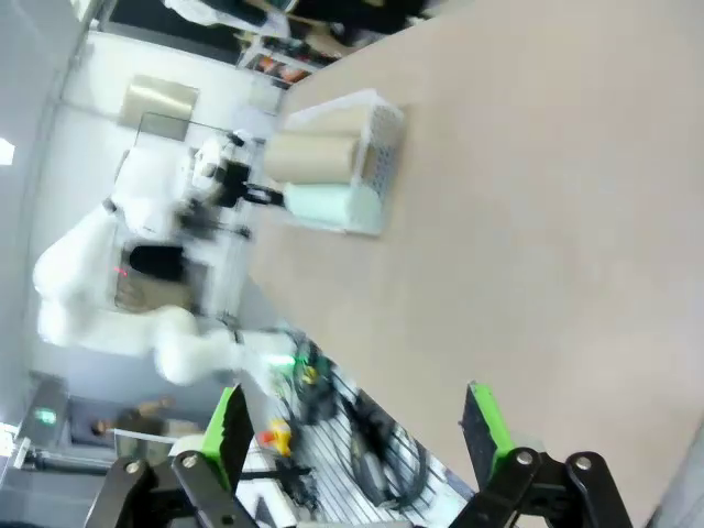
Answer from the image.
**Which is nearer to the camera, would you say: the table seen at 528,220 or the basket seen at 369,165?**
table

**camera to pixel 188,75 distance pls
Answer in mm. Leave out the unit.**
3424

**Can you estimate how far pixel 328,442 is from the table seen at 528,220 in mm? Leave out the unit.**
753

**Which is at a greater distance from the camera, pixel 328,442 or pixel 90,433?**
pixel 90,433

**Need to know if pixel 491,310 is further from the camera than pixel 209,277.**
no

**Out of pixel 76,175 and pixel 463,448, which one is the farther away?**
pixel 76,175

